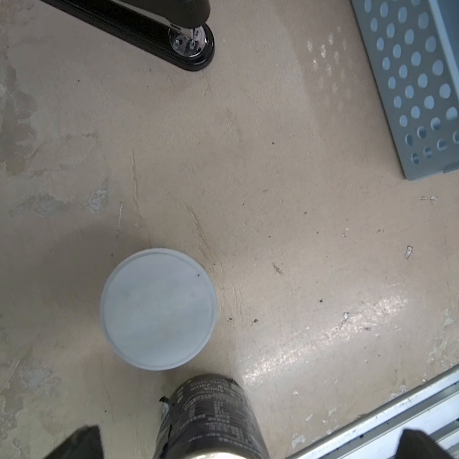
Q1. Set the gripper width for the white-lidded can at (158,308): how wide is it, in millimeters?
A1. ~64mm

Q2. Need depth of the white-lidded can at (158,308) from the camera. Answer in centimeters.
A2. ~17.7cm

